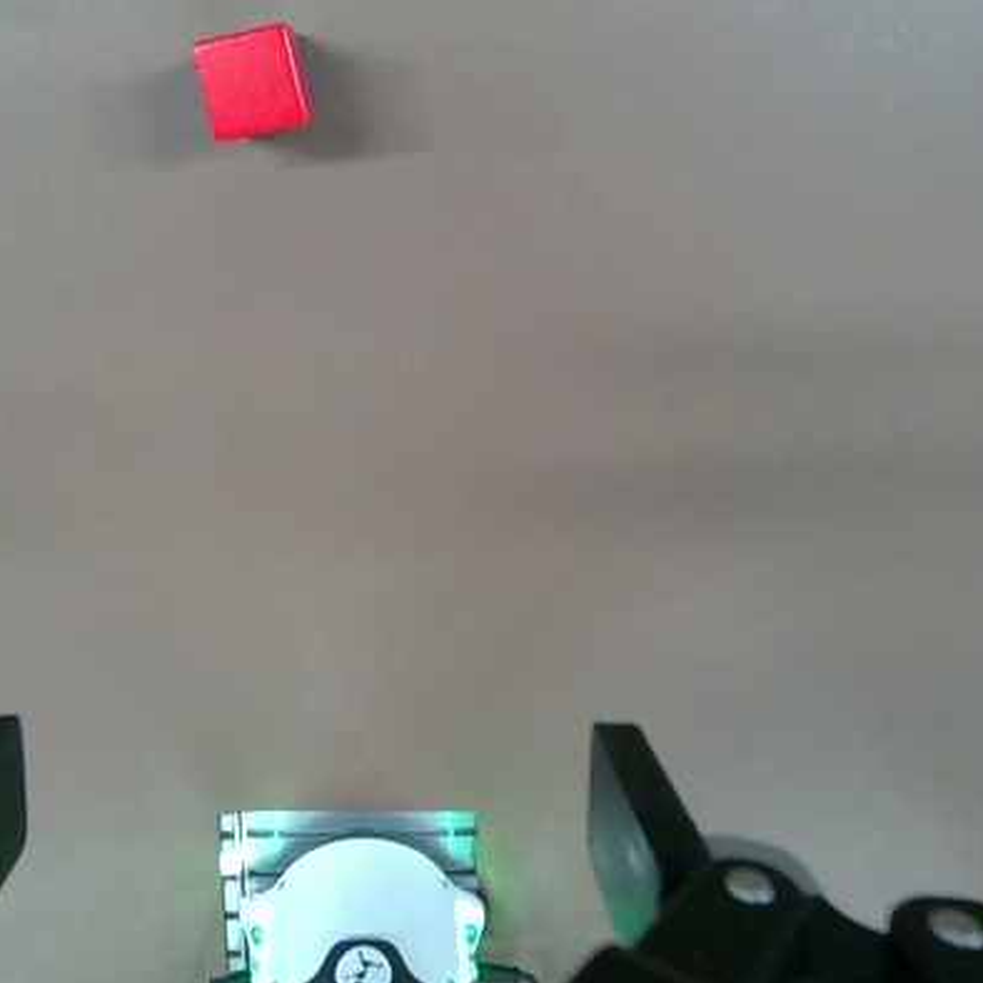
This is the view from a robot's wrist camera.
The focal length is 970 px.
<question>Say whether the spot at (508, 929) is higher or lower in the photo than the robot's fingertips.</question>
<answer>lower</answer>
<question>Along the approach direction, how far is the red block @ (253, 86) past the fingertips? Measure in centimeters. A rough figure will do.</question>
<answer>38 centimeters</answer>
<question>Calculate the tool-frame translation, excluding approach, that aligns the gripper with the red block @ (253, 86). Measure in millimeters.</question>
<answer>left by 54 millimeters, up by 184 millimeters</answer>
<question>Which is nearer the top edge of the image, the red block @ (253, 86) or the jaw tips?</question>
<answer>the red block @ (253, 86)</answer>
